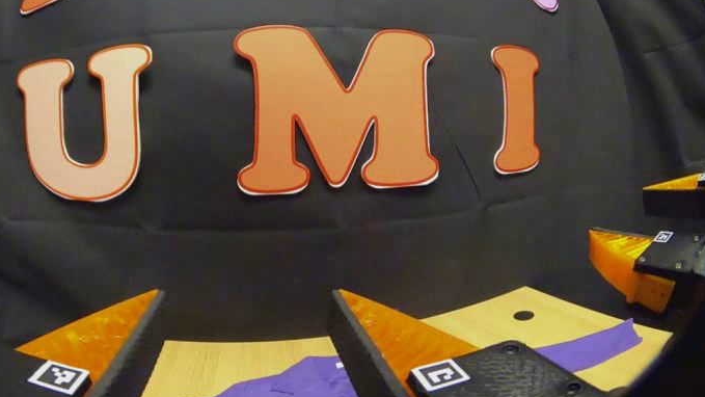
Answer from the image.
i need the depth for the pale wood-grain table seen at (213,366)
Reply in plain English.
The pale wood-grain table seen at (213,366) sits 60.9cm from the camera.
How far away from the viewer does the point at (46,27) sit? Reply in plain English.
In this image, the depth of the point at (46,27) is roughly 38.1cm.
Distance from camera to the point at (261,46): does it exceed 40cm? Return a boolean.
true
Say the depth of the point at (60,23). Reply in plain English.
The distance from the camera to the point at (60,23) comes out to 39.2cm.
Work out how far the point at (312,180) is from the camera's viewpoint. Reply in plain English.
By my estimate, the point at (312,180) is 60.6cm from the camera.
If you stretched a string from the point at (353,131) straight to the pale wood-grain table seen at (213,366), how long would it be? Reply in plain English.
The distance of the point at (353,131) from the pale wood-grain table seen at (213,366) is about 63.0cm.
